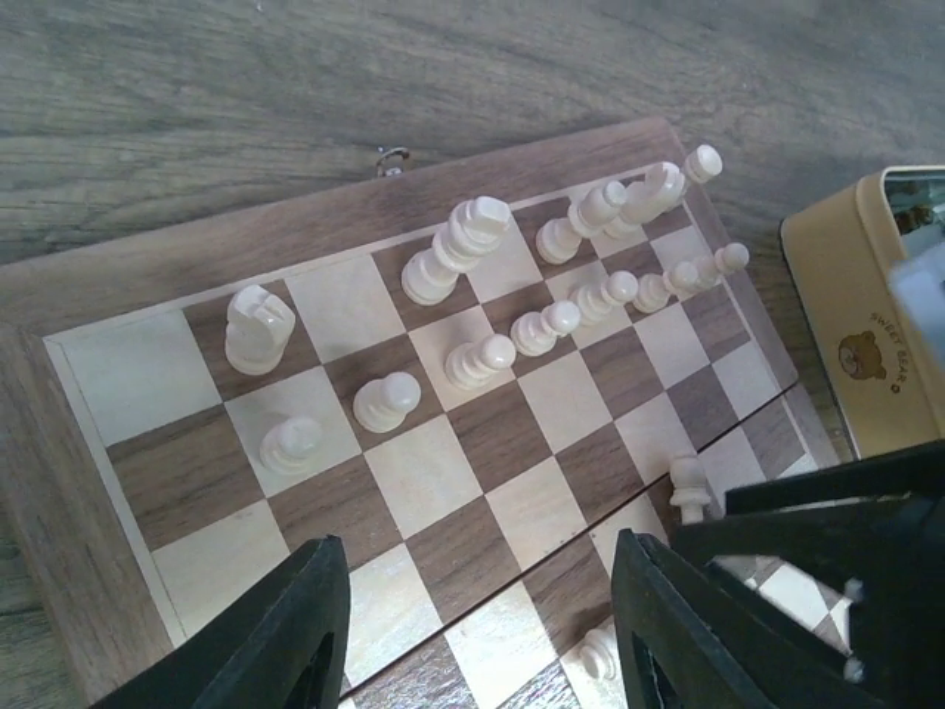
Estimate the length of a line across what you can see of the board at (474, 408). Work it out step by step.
Physical size ~ 28.9 cm
Endpoints: (12, 516), (777, 338)
Apparent size = sqrt((777 - 12)**2 + (516 - 338)**2) = 785 px
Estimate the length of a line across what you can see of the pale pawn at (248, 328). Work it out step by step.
Physical size ~ 1.5 cm
Endpoints: (228, 320), (285, 343)
Apparent size = sqrt((285 - 228)**2 + (343 - 320)**2) = 61 px
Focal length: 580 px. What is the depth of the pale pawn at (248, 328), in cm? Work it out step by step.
Distance from the camera = focal length * physical size / apparent size = 580 * 1.5 / 61 = 14.3 cm
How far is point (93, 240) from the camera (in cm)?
18.3
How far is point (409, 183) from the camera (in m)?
0.209
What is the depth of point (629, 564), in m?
0.086
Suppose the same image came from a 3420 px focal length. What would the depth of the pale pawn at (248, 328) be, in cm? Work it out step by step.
Distance from the camera = focal length * physical size / apparent size = 3420 * 1.5 / 61 = 84.1 cm
